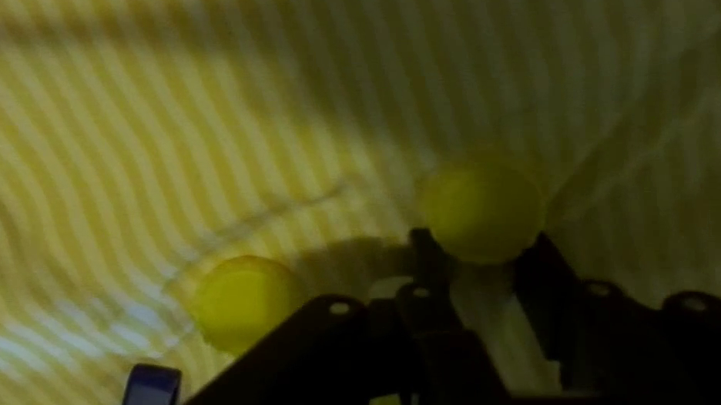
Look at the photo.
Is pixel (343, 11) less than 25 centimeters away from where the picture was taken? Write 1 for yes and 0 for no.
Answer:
1
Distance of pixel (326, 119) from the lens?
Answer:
14.5 centimeters
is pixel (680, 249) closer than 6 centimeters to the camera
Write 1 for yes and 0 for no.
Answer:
0
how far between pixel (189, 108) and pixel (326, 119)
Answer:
3.5 centimeters
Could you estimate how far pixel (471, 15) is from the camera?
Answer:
13.3 centimeters
